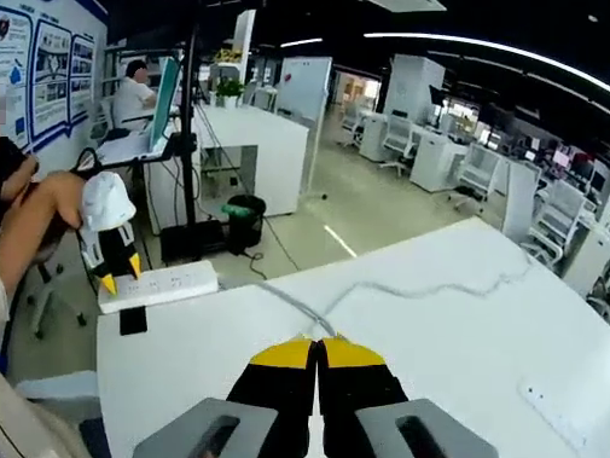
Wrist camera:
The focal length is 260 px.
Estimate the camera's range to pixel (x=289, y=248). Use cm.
roughly 178.6 centimeters

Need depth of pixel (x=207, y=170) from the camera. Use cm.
roughly 266.6 centimeters

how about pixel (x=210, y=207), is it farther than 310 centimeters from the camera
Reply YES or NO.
NO

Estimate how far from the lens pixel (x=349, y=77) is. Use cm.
roughly 466.5 centimeters

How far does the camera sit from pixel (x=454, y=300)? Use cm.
roughly 45.1 centimeters

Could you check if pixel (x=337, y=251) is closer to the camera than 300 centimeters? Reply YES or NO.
YES

